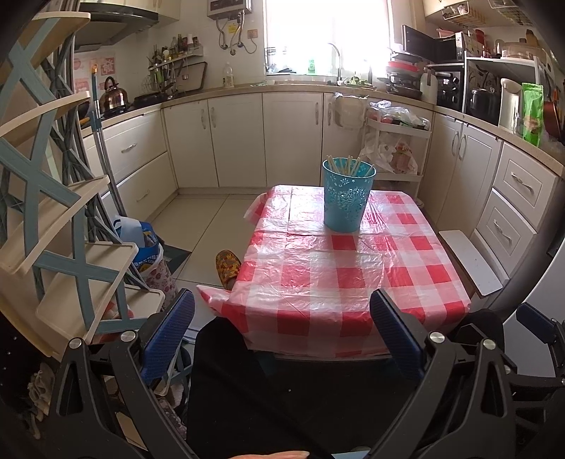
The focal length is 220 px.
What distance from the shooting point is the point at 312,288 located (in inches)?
15.52

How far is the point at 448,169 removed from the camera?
94.3 centimetres

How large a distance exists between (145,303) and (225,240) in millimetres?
754

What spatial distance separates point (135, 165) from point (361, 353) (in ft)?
4.737

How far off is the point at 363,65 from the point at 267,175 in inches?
49.51

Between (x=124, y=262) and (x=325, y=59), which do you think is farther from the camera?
(x=325, y=59)

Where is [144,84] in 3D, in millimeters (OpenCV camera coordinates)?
(-1262, -1340, 1379)

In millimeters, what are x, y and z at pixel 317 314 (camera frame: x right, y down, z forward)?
(62, 144, 346)

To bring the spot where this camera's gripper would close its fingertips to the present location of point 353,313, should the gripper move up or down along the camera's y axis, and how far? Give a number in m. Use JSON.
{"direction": "down", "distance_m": 0.110}

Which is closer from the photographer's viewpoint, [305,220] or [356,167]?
[356,167]

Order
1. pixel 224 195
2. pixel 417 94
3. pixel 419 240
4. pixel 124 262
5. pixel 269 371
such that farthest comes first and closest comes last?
pixel 224 195
pixel 417 94
pixel 269 371
pixel 419 240
pixel 124 262

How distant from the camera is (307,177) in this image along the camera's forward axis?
1.456m

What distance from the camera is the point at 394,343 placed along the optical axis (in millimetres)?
79

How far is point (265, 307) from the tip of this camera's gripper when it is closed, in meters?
0.250

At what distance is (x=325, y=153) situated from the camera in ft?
4.348

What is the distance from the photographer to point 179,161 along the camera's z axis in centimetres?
147.5

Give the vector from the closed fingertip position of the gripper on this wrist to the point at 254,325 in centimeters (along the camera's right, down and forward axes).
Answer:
(-4.7, 13.7, 23.2)

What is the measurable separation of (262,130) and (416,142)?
994mm

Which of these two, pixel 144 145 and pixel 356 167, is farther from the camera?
pixel 144 145

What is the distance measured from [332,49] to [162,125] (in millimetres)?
1502

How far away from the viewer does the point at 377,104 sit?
3.019ft

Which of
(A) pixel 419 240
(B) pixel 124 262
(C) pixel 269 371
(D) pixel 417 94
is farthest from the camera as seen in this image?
(D) pixel 417 94

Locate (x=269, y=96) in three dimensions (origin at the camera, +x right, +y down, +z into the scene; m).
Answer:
(-0.067, -0.812, 1.150)

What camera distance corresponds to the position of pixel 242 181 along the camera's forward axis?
60.40 inches

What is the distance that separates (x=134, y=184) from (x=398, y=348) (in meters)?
1.447

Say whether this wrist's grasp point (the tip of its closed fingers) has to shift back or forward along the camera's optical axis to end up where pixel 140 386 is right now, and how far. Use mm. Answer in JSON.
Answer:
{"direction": "back", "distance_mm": 87}

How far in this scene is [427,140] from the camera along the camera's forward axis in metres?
0.962
